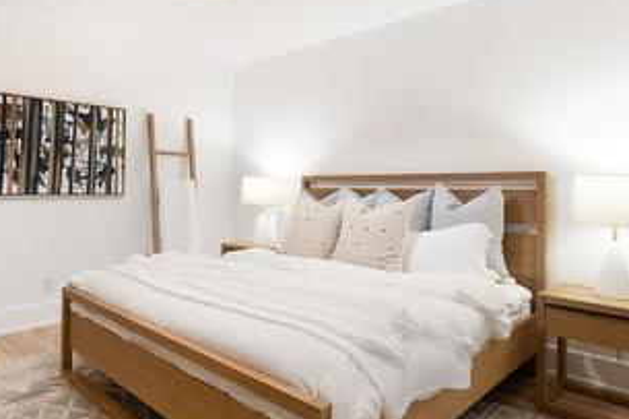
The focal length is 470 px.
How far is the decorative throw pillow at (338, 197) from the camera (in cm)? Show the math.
Edge pixels: (320, 201), (358, 194)
True span ≈ 30.0 cm
Span in pixels = √((358 − 320)² + (201 − 194)²) = 39 px
Depth = focal length × true span ÷ span in pixels = 470 × 30.0 ÷ 39 = 361.5 cm
